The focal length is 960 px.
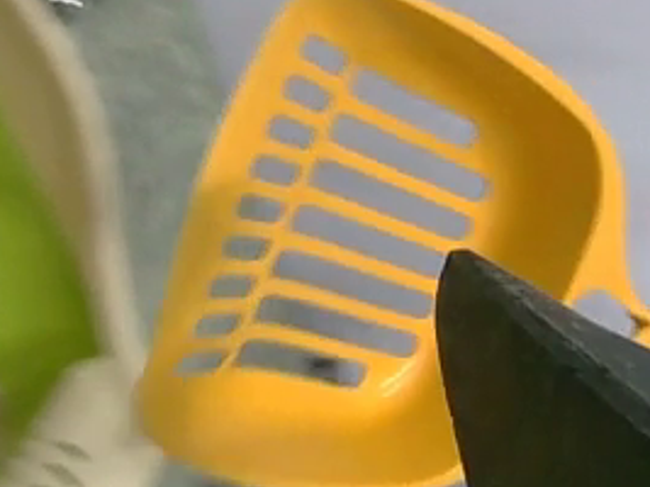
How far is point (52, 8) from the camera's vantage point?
524 millimetres

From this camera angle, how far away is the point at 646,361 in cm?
10.5

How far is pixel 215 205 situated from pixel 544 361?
8.8 cm

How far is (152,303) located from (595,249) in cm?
45.6

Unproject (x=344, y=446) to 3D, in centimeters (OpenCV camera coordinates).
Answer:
(0.4, 4.4, 21.6)

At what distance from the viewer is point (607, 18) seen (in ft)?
2.396

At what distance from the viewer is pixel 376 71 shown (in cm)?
19.8

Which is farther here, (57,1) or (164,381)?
(57,1)

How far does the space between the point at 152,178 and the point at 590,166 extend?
1.602 ft

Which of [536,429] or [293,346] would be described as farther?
[293,346]

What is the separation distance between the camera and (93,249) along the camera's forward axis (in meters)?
0.420

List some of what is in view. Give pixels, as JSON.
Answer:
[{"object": "scoop", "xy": [398, 254]}]

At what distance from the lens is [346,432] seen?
219 millimetres

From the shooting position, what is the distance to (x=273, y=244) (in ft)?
0.630

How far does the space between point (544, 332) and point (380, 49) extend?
0.325 feet

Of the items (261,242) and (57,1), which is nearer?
(261,242)

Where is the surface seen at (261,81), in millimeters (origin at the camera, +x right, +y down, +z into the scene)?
(-12, -31, 183)

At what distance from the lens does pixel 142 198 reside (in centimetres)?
66.0
